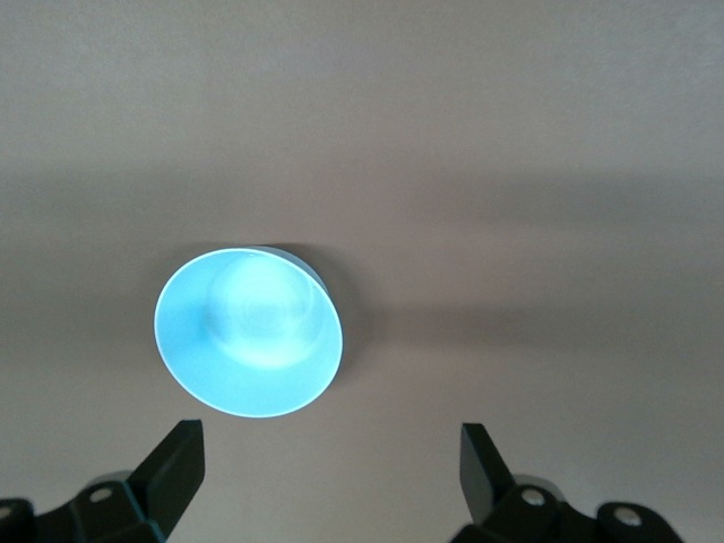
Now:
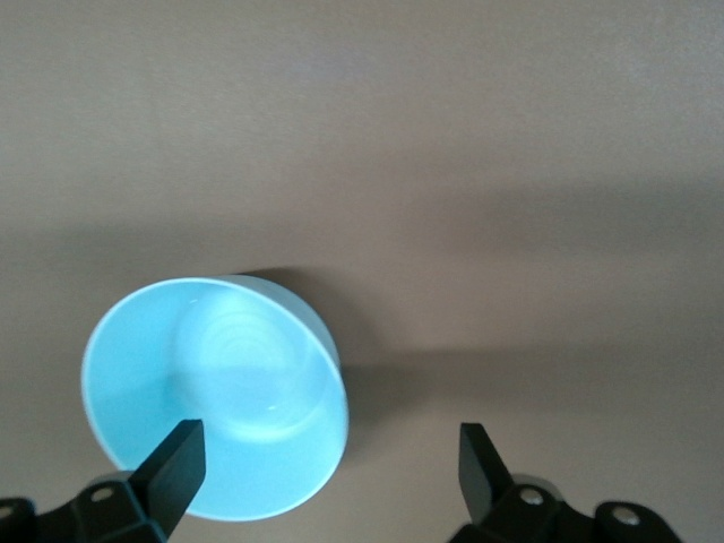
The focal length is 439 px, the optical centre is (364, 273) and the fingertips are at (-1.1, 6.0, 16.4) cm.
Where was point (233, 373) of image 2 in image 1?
[253, 317]
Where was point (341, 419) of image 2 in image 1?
[331, 354]
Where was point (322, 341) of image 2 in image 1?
[327, 297]
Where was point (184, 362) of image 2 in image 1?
[217, 308]
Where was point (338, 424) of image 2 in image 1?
[329, 359]
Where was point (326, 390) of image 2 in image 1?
[320, 333]
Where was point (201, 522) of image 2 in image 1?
[217, 415]
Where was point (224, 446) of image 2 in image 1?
[240, 369]
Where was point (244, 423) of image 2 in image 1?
[258, 353]
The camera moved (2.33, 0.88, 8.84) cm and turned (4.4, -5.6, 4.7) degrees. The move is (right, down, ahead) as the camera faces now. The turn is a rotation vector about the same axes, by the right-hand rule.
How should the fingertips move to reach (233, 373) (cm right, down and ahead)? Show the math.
Match in image 1: (253, 317)
Lens distortion: small
Without the rotation = (253, 317) rotated by (-4.4, 5.6, -4.7) degrees = (302, 357)
Parallax in x = 302 − 233 = 69 px
Pixels from centre = 302 − 364 = -62 px
Depth = (focal length × move right − pixels from centre × move ahead) / parallax = (439 × 2.33 − (-62) × 8.84) / 69 = (1022.87 − (-548.08)) / 69 = 1570.95 / 69 = 22.8 cm
Right of the camera = (x − centre x) × depth / focal length = (233 − 364) × 22.8 / 439 = -6.8 cm
Down from the camera = (y − centre y) × depth / focal length = (373 − 273) × 22.8 / 439 = 5.2 cm
From the fingertips = (right, down, depth) − fingertips = (-6.8, 5.2, 22.8) − (-1.1, 6.0, 16.4) = (-5.7, -0.8, 6.4) cm
Would closing now pinch that exact spot? no
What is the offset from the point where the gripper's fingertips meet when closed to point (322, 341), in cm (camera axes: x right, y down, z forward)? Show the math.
Match in image 1: (327, 297)
Lens distortion: small
Without the rotation = (327, 297) rotated by (-4.4, 5.6, -4.7) degrees = (373, 332)
Parallax in x = 373 − 322 = 51 px
Pixels from centre = 373 − 364 = 9 px
Depth = (focal length × move right − pixels from centre × move ahead) / parallax = (439 × 2.33 − 9 × 8.84) / 51 = (1022.87 − 79.56) / 51 = 943.31 / 51 = 18.5 cm
Right of the camera = (x − centre x) × depth / focal length = (322 − 364) × 18.5 / 439 = -1.8 cm
Down from the camera = (y − centre y) × depth / focal length = (341 − 273) × 18.5 / 439 = 2.9 cm
From the fingertips = (right, down, depth) − fingertips = (-1.8, 2.9, 18.5) − (-1.1, 6.0, 16.4) = (-0.7, -3.1, 2.1) cm
Would closing now pinch that exact spot? no
